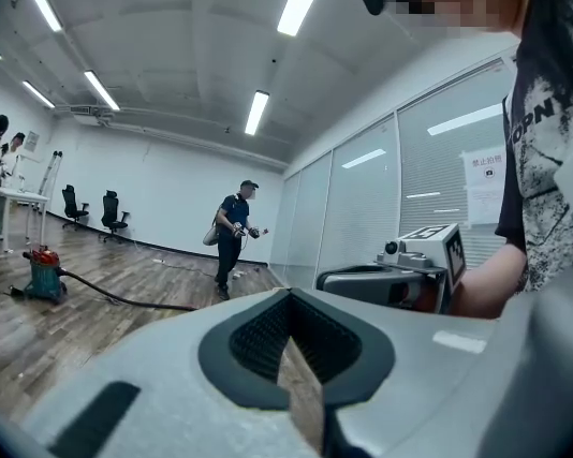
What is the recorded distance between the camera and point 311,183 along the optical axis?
276.1cm

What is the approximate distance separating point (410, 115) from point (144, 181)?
203.34 inches

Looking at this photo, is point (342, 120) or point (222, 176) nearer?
point (342, 120)

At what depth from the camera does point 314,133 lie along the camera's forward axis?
2872mm

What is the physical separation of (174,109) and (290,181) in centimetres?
376.3

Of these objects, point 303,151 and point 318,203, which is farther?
point 303,151

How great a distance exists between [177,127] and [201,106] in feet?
2.560

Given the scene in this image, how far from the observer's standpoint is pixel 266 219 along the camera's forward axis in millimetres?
4322

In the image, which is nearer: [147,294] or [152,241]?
[147,294]

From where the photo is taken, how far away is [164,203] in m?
3.415

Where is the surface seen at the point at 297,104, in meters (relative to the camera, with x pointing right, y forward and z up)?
(0.238, 2.796, 2.566)

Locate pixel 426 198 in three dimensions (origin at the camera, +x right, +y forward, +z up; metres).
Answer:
(1.040, 0.975, 0.200)

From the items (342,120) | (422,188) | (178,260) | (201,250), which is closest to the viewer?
(422,188)

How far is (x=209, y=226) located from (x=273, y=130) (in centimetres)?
298.6

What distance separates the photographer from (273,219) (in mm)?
4375

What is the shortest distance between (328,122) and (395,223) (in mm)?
2167

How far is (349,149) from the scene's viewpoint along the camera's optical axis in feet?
6.207

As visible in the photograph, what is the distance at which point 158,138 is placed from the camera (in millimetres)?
3191

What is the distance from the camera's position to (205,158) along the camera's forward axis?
12.113 ft

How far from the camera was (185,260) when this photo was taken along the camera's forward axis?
326.0 centimetres

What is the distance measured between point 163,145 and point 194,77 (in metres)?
1.921

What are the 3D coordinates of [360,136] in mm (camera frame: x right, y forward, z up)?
(915, 1716, 1125)

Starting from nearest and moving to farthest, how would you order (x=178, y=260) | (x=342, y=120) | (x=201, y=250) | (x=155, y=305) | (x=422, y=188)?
(x=422, y=188) → (x=155, y=305) → (x=342, y=120) → (x=178, y=260) → (x=201, y=250)
